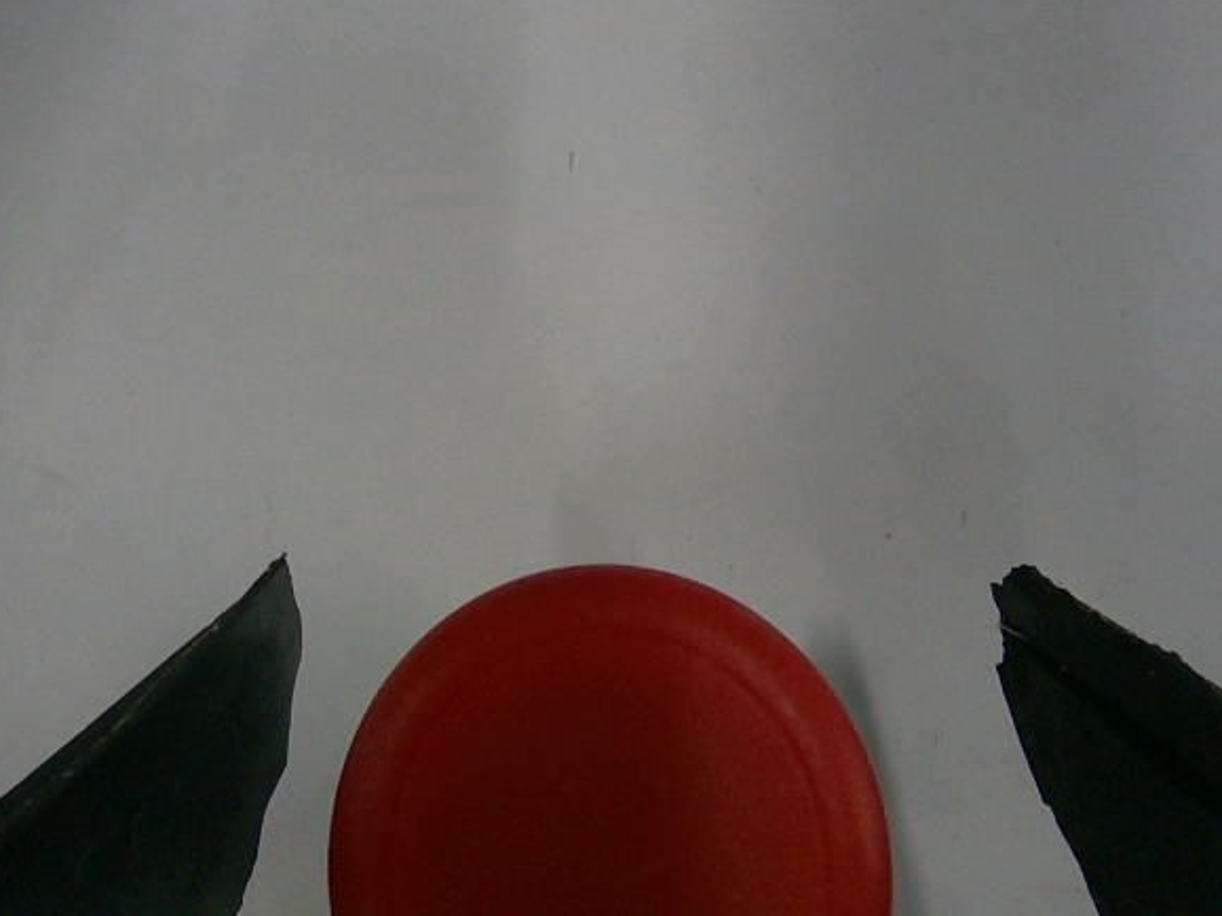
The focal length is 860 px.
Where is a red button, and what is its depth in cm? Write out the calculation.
Position in the image: (604, 741)
Endpoints: (355, 740), (857, 740)
Size in pixels = 857 − 355 = 502 px
Real size ≈ 4.0 cm
Depth = focal length × real size / size in pixels = 860 × 4.0 / 502 = 6.9 cm
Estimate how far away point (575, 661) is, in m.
0.070
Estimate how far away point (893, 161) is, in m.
0.157
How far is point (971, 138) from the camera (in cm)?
15.7
